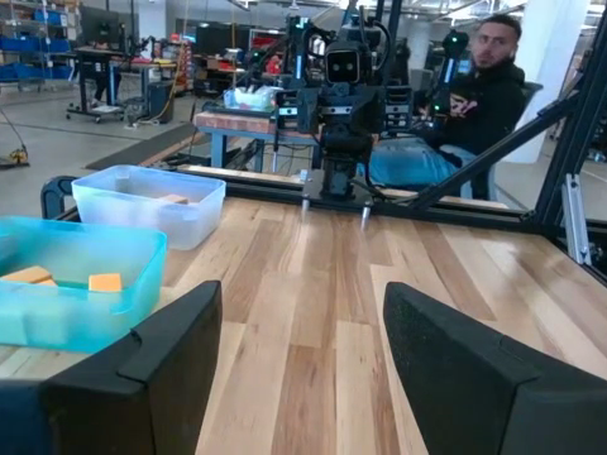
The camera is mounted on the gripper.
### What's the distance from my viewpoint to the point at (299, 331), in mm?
396 mm

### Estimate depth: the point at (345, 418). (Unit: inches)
12.0 in

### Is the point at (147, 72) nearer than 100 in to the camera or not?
No

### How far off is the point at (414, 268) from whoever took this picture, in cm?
55.7 cm

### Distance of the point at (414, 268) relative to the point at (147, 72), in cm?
461.6 cm

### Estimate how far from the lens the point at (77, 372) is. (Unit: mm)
58 mm

